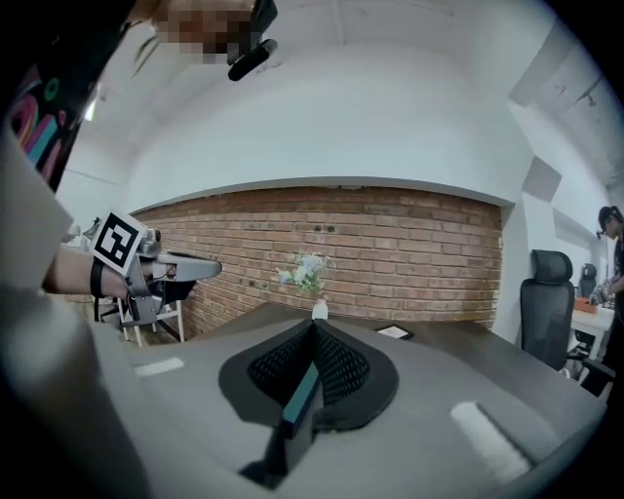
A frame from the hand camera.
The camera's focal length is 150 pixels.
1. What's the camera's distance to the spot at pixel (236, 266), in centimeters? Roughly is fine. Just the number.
87
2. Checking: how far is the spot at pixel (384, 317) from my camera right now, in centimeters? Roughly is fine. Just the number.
65
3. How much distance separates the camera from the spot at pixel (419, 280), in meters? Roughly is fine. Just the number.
0.62
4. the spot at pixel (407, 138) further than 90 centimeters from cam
no
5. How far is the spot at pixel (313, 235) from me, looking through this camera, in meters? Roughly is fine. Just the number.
0.76
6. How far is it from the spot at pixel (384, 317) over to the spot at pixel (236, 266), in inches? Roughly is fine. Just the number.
36
